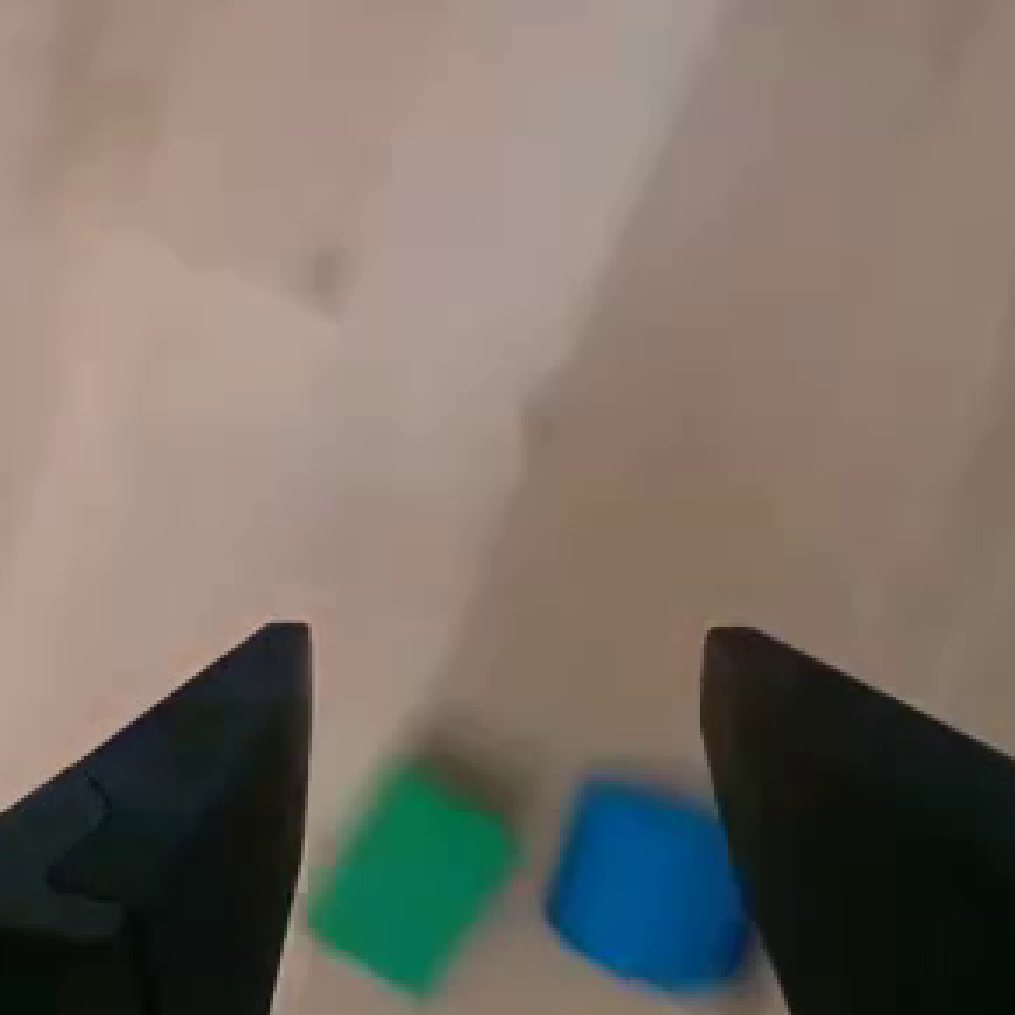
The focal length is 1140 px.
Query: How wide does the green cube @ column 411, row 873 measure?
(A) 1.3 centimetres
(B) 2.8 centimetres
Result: (B) 2.8 centimetres
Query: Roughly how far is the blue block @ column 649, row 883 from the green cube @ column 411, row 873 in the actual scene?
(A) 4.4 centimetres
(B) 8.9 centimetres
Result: (A) 4.4 centimetres
